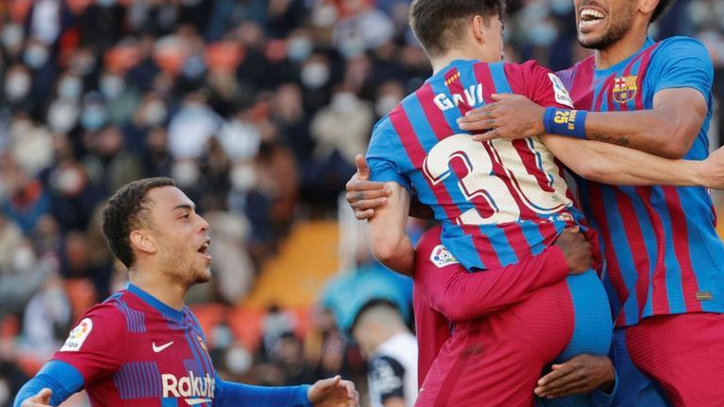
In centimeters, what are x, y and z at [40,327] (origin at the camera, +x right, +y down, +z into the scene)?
(-355, 137, 3075)

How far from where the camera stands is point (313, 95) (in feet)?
107

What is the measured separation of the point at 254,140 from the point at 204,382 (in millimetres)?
20128

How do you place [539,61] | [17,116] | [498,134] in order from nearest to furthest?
[498,134], [539,61], [17,116]

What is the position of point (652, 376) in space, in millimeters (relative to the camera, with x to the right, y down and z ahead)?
(1219, 726, 11677)

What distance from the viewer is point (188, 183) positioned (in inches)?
1252

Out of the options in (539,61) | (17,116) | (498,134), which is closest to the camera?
(498,134)

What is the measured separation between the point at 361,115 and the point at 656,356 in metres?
19.4

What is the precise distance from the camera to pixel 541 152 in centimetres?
1118

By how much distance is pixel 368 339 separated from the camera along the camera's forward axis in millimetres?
17876

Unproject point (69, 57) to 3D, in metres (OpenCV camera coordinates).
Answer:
(-4.13, -2.07, 39.35)

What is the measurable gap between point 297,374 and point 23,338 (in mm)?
6701

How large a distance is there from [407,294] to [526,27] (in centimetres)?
962

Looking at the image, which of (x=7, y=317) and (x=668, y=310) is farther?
(x=7, y=317)

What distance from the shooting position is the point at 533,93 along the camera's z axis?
11326mm

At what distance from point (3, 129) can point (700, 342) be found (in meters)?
27.5

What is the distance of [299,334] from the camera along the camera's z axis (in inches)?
1041

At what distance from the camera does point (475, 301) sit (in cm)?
1079

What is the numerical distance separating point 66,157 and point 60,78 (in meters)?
4.17

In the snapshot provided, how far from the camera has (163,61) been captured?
3726cm

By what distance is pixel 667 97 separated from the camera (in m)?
11.2

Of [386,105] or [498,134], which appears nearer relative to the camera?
[498,134]

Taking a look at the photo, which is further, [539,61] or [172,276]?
[539,61]
